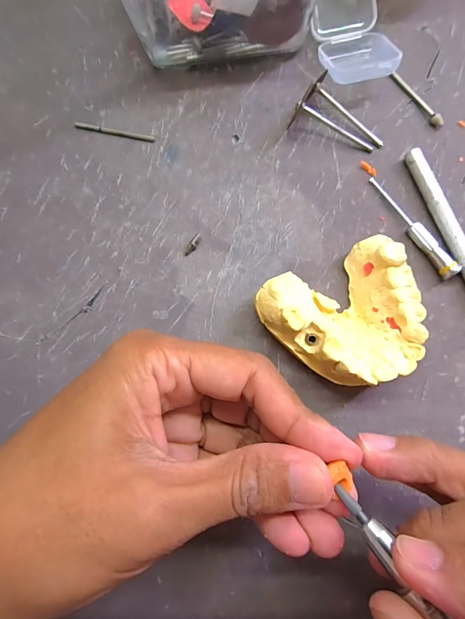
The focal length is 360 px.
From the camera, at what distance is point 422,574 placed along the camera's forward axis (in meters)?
0.09

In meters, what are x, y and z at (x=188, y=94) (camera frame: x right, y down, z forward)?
(-0.024, -0.117, 0.190)

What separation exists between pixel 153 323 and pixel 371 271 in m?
0.11

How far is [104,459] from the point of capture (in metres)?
0.11

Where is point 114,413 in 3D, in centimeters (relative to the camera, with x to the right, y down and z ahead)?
(-3.6, 3.2, 11.1)

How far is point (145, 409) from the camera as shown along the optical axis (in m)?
0.12

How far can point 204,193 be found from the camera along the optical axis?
181mm

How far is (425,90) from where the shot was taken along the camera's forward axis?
0.18 metres

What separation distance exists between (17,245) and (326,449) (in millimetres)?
175

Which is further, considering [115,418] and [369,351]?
[369,351]

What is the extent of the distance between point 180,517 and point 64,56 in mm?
237

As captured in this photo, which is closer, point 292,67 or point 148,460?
point 148,460

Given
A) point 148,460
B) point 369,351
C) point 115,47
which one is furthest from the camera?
point 115,47

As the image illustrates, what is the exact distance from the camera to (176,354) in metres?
0.12

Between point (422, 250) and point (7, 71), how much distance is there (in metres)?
0.24

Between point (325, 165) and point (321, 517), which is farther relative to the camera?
point (325, 165)

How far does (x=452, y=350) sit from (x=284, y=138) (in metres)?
0.13

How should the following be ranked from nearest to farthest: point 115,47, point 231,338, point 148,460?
point 148,460, point 231,338, point 115,47

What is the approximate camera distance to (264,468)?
11.2 centimetres

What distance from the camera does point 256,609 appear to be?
15.5 centimetres

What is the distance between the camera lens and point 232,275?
175 millimetres

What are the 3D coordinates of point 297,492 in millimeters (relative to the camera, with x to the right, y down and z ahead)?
(20, 56, 110)

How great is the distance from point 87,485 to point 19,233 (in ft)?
0.46
